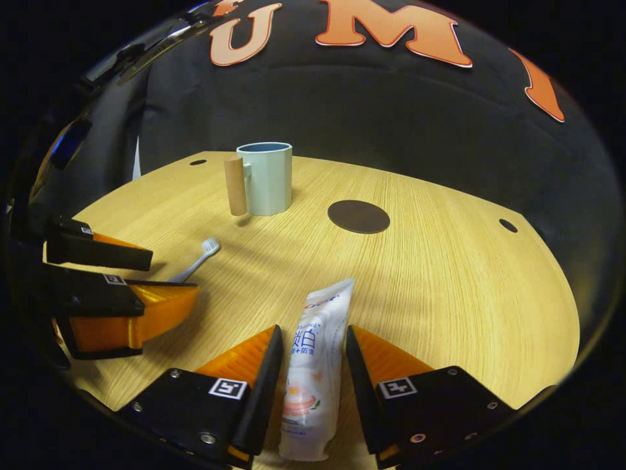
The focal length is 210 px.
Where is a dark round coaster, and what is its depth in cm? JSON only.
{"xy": [357, 216], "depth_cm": 28.1}
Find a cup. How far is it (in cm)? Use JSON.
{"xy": [259, 170], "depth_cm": 22.9}
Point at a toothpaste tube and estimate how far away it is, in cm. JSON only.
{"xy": [313, 374], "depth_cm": 9.6}
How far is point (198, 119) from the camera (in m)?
0.533
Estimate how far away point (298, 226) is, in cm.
25.8
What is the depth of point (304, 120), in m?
0.449
